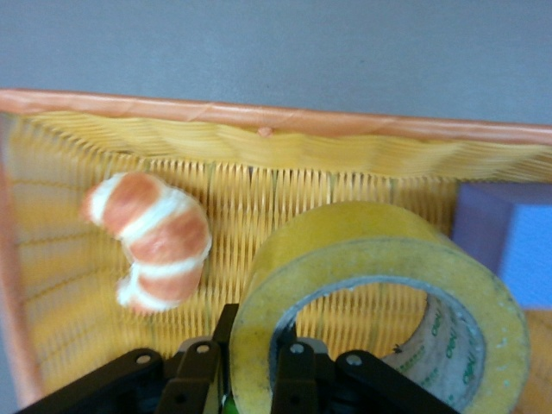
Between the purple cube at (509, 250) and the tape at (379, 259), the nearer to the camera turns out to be the tape.
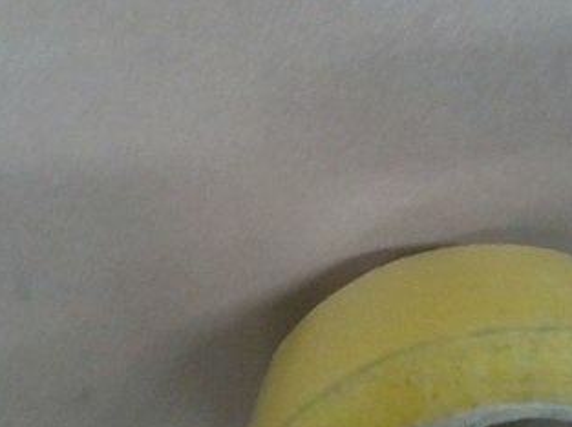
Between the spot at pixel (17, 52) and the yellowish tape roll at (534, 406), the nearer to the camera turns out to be the yellowish tape roll at (534, 406).
